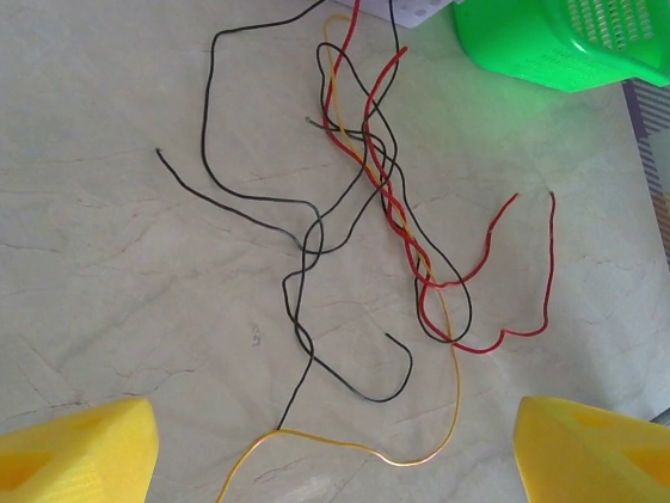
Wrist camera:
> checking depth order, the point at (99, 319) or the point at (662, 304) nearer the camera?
point at (99, 319)
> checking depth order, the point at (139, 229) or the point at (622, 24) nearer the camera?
point at (139, 229)
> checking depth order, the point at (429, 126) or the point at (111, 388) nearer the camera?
point at (111, 388)
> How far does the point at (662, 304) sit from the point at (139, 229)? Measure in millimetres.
606
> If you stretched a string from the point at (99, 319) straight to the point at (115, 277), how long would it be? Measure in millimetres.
20
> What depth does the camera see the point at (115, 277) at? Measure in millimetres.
219
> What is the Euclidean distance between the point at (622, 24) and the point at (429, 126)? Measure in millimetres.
299
